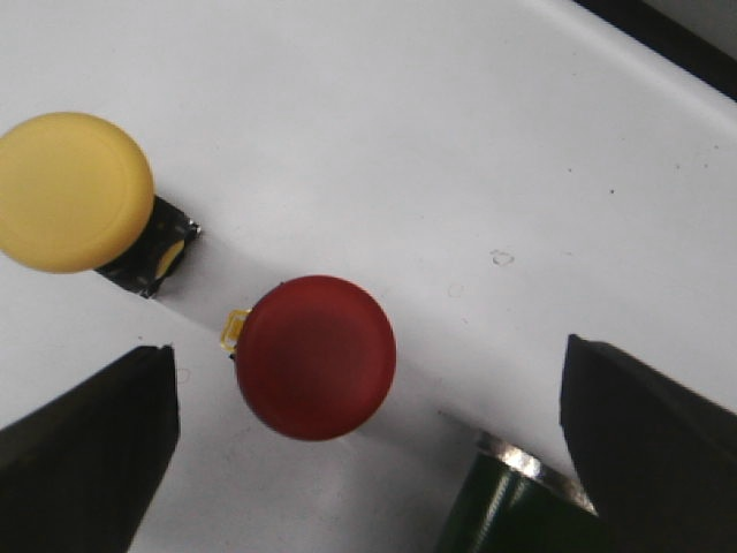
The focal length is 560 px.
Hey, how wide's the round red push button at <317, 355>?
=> 39mm
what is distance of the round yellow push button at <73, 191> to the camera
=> 132mm
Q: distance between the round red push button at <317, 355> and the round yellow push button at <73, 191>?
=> 68mm
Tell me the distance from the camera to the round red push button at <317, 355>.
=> 134mm
